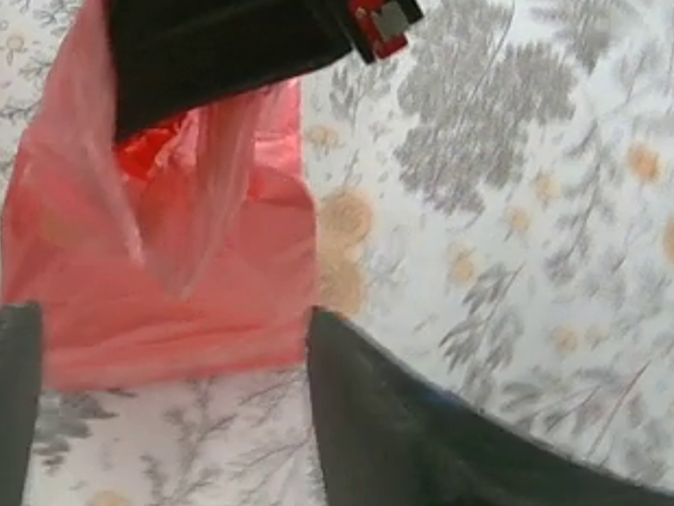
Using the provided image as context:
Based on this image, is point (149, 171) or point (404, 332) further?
point (404, 332)

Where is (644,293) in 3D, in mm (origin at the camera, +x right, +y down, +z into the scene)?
(164, 21, 500)

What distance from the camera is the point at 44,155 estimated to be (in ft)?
0.708

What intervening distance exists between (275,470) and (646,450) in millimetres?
191

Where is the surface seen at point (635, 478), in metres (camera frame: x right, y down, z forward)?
(0.145, 0.111, 0.457)

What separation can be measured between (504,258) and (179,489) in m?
0.214

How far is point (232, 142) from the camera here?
0.231m

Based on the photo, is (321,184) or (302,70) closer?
(302,70)

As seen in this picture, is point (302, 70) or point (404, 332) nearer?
point (302, 70)

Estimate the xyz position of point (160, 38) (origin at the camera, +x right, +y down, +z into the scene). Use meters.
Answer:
(-0.044, -0.053, 0.208)

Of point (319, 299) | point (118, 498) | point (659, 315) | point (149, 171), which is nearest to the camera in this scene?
point (149, 171)

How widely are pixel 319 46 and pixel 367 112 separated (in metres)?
0.291

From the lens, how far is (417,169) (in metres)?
0.492

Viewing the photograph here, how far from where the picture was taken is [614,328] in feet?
1.597

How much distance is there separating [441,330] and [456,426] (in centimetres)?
36.4

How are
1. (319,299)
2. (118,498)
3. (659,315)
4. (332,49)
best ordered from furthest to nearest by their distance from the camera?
(659,315) > (319,299) > (118,498) > (332,49)

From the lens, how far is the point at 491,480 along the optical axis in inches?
3.13

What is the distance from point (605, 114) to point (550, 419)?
194mm

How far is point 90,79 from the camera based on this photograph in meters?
0.208

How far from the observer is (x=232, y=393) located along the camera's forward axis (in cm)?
41.5

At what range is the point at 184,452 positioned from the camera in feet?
1.306

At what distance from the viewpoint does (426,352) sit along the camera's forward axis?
452 mm

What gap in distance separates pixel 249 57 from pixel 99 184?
0.050 m
